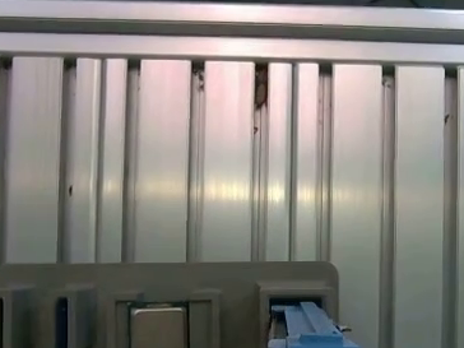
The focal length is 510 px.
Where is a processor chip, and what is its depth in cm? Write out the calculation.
Pixel: (161, 332)
Opposite edges: (129, 333), (186, 333)
Size in pixels = 186 - 129 = 57 px
Physical size ≈ 3.3 cm
Depth = focal length · physical size / size in pixels = 510 · 3.3 / 57 = 29.5 cm
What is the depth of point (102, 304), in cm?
29.7
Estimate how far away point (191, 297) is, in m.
0.29
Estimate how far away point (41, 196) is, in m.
0.31
